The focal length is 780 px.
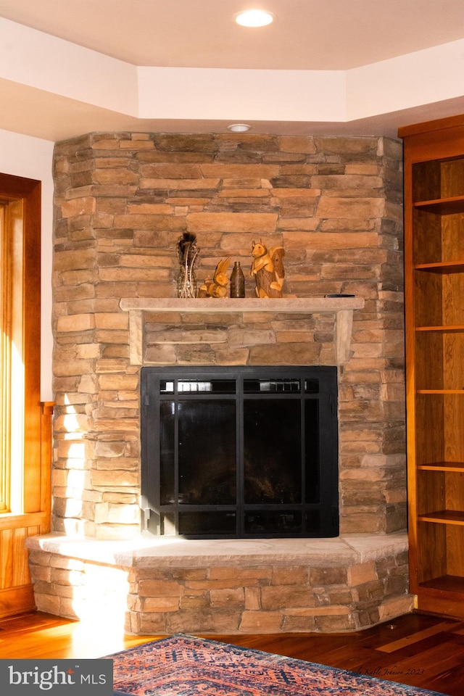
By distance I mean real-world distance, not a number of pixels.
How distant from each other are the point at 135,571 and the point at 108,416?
0.85 metres

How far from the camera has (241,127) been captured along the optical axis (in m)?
4.21

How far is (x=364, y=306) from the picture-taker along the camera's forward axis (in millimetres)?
4293

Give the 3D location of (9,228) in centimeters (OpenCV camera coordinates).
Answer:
(-126, -68, 439)

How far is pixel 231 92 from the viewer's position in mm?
4066

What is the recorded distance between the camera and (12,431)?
14.3 feet

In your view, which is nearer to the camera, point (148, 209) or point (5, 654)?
point (5, 654)

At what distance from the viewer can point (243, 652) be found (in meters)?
3.54

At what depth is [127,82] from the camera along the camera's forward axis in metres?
4.00

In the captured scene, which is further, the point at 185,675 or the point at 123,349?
the point at 123,349

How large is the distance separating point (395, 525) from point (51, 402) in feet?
6.78

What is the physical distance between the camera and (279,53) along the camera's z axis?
386 centimetres

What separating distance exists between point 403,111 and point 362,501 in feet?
6.86

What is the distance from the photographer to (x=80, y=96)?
3.81m

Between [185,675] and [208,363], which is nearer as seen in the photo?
[185,675]

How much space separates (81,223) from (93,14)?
1.20 meters

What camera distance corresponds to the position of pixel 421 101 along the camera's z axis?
3.89 meters

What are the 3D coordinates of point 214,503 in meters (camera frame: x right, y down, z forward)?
(-0.10, 0.85, 4.25)

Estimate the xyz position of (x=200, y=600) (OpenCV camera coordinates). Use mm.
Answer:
(-157, 1259, 3865)

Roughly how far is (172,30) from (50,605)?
9.90ft

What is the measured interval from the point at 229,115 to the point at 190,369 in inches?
53.8
